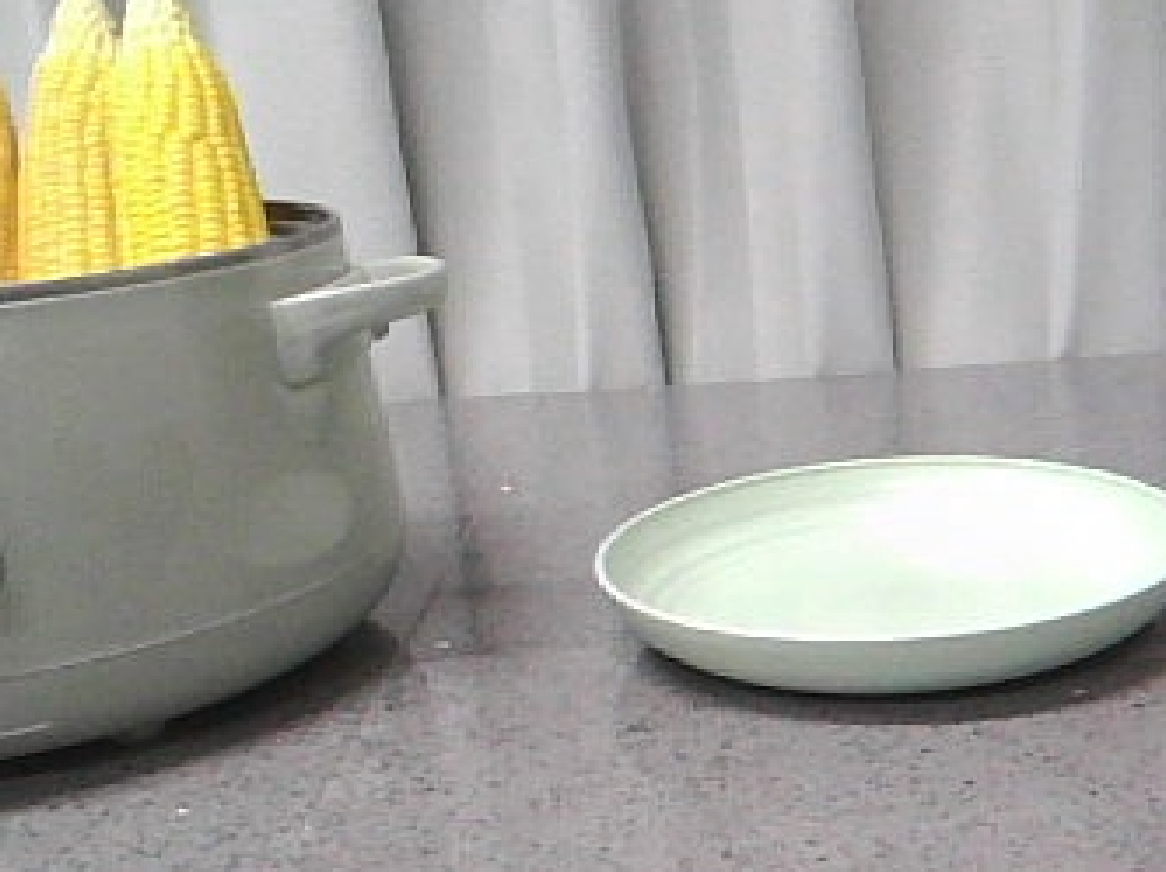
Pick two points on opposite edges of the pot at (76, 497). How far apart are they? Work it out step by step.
Physical span ≈ 12.3 cm
Edge pixels: (32, 283), (125, 733)
Span in the image = sqrt((125 - 32)^2 + (733 - 283)^2) = 460 px
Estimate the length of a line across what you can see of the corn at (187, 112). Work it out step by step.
Physical span ≈ 3.9 cm
Edge pixels: (113, 125), (237, 104)
Span in the image = sqrt((237 - 113)^2 + (125 - 104)^2) = 126 px
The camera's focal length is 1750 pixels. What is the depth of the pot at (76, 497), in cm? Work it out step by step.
Depth = focal length * physical span / span in the image = 1750 * 12.3 / 460 = 46.8 cm
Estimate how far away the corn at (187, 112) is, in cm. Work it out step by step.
Depth = focal length * physical span / span in the image = 1750 * 3.9 / 126 = 54.2 cm
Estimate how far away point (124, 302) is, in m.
0.461
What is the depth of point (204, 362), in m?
0.481
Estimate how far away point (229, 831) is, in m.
0.462
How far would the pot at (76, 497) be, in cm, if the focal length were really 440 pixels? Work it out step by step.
Depth = focal length * physical span / span in the image = 440 * 12.3 / 460 = 11.8 cm
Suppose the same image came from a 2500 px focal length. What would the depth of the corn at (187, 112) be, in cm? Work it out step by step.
Depth = focal length * physical span / span in the image = 2500 * 3.9 / 126 = 77.4 cm
